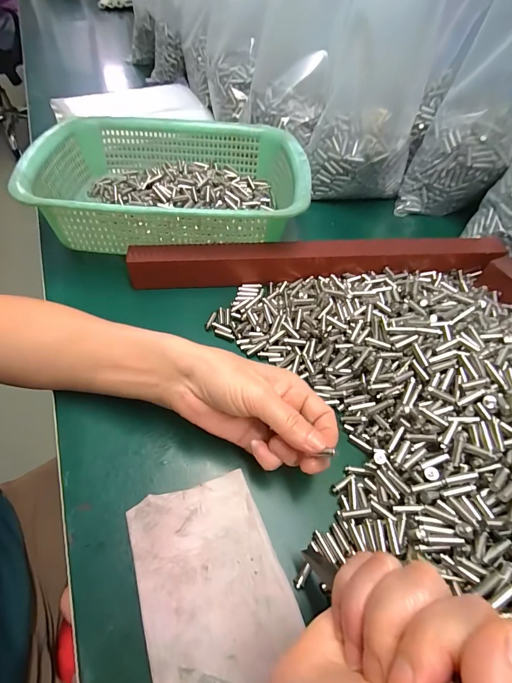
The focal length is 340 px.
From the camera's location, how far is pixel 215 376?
0.22m

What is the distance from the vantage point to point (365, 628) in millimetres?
132

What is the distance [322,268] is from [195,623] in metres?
0.32

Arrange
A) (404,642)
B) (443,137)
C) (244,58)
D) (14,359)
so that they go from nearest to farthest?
(404,642), (14,359), (443,137), (244,58)

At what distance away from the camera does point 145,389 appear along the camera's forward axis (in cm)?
24.3

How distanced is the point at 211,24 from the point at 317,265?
52.1 centimetres

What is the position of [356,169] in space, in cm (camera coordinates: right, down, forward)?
(12.3, -21.4, 44.5)

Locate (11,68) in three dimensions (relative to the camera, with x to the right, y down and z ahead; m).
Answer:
(-1.354, -1.501, 1.866)

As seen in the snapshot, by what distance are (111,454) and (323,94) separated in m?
0.53

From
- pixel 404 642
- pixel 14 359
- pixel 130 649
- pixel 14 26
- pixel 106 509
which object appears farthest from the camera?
pixel 14 26

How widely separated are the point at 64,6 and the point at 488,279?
1.59 metres

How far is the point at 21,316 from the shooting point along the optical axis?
10.37 inches

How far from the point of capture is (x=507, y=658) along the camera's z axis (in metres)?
0.10

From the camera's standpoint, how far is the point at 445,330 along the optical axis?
0.28 metres

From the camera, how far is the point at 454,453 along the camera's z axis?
0.771 ft

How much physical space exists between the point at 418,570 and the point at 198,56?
0.81 meters

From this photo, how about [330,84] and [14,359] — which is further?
[330,84]

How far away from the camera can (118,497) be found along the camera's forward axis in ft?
0.78

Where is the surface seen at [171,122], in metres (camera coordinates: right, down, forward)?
(-0.113, -0.285, 0.454)

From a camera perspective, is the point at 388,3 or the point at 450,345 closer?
the point at 450,345

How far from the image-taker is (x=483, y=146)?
42.3 centimetres

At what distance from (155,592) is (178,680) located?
0.04 metres

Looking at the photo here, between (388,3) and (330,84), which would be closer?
(388,3)
